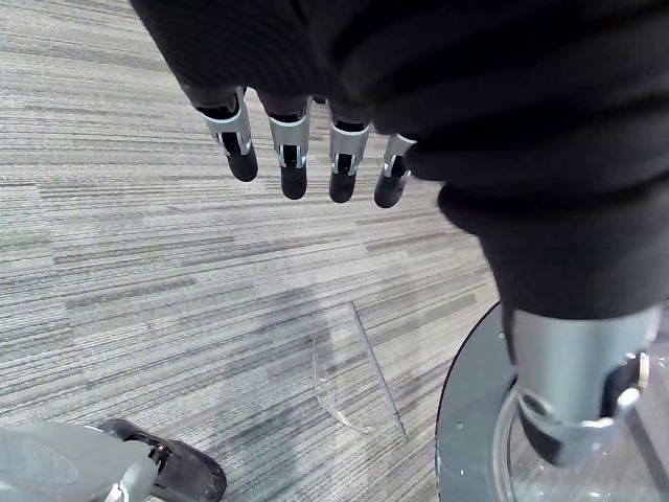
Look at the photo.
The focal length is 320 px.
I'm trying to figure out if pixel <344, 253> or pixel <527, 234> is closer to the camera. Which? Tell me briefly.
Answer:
The nearer to the camera, of pixel <344, 253> and pixel <527, 234>, is pixel <527, 234>.
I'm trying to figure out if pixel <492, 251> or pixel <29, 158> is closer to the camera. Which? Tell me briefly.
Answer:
The nearer to the camera, of pixel <492, 251> and pixel <29, 158>, is pixel <492, 251>.
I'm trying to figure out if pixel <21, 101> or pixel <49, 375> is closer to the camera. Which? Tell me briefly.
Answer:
The nearer to the camera, of pixel <21, 101> and pixel <49, 375>, is pixel <49, 375>.
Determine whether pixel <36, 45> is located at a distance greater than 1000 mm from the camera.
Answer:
No.
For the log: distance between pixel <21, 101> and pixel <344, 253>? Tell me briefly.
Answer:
The 3D distance between pixel <21, 101> and pixel <344, 253> comes to 625 mm.
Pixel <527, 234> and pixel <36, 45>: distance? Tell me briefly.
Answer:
Taking depth into account, pixel <527, 234> and pixel <36, 45> are 872 mm apart.
